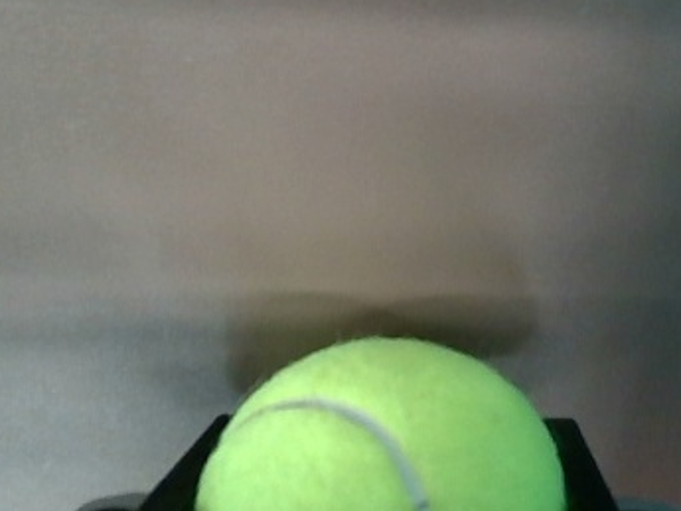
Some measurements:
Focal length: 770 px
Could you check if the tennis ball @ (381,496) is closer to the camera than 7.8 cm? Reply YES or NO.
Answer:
NO
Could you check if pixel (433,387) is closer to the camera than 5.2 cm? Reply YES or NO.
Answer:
NO
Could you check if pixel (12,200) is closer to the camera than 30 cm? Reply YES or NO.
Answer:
YES
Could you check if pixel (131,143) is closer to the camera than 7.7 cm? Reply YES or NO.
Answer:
NO
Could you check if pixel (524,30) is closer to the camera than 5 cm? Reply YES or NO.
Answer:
NO
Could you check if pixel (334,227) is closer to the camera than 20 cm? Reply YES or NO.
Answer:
YES
